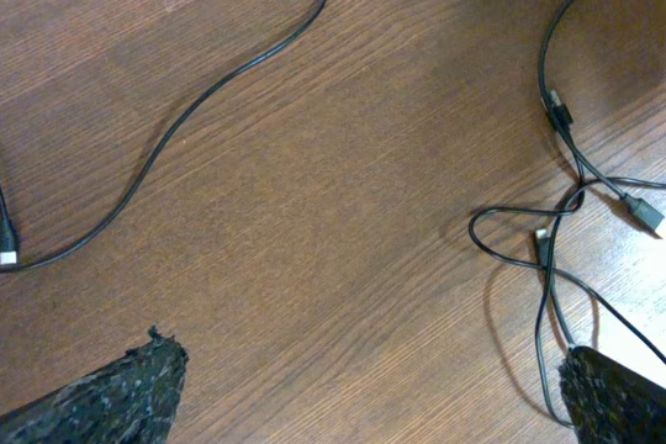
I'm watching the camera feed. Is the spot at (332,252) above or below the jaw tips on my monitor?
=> The spot at (332,252) appears above the jaw tips in the picture.
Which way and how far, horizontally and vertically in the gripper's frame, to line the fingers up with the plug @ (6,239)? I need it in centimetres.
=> Go 23.9 cm to the left and 4.9 cm down.
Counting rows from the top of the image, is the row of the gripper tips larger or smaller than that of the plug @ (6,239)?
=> The row number is larger for the gripper tips.
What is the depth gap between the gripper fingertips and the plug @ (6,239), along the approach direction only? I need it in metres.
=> It's 0.151 m.
